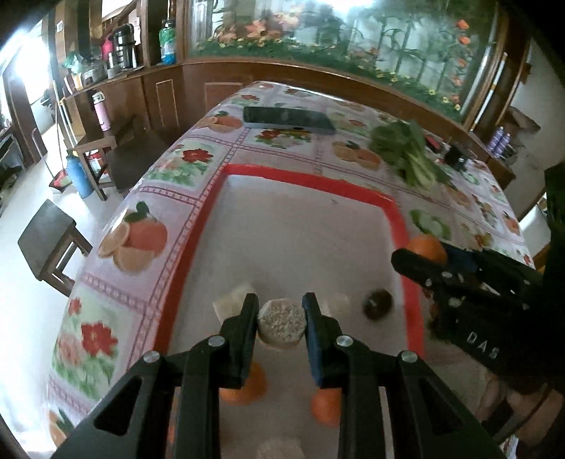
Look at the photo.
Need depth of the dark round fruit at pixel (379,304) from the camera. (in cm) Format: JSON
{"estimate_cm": 16.1}
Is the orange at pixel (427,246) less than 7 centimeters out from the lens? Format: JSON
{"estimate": false}
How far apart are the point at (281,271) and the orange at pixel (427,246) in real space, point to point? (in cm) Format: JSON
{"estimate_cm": 12.1}
